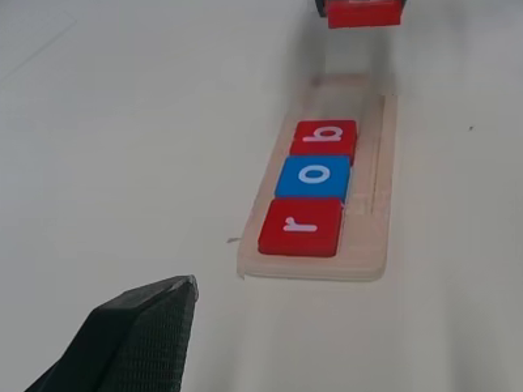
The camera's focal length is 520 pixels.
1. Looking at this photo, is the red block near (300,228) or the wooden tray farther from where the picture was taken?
the wooden tray
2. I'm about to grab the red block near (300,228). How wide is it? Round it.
roughly 3 cm
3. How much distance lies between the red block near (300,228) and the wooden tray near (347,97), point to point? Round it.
roughly 12 cm
